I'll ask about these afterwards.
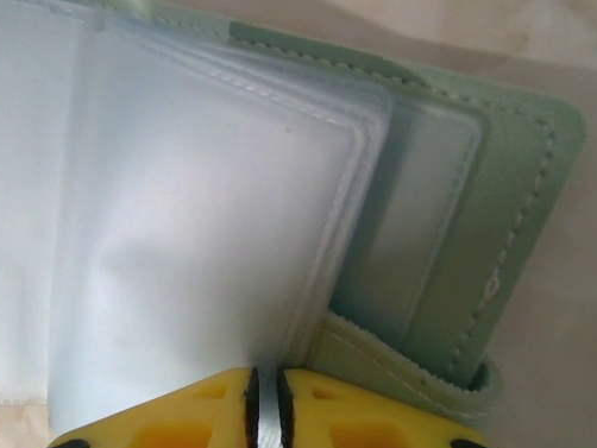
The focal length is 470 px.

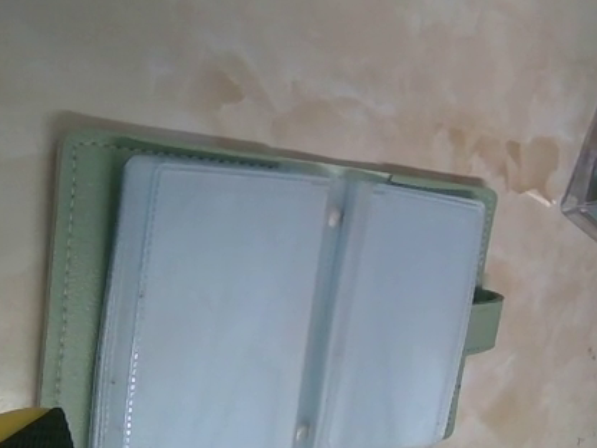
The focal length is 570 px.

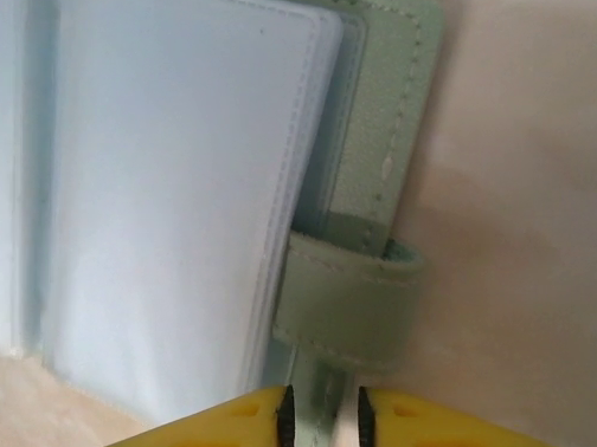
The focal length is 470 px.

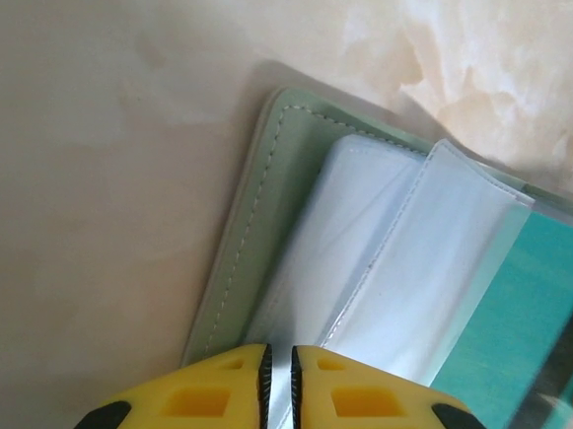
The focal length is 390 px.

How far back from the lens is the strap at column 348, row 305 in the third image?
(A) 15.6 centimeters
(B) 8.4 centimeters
B

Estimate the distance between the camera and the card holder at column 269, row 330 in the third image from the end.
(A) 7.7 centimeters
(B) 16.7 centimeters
B

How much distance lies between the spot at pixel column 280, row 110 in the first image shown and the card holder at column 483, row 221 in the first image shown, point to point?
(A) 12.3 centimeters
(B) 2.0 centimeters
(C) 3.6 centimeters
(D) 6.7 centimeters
C

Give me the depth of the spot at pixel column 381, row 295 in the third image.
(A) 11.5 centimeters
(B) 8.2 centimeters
B

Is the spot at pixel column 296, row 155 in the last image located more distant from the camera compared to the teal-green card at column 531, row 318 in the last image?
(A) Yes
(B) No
B

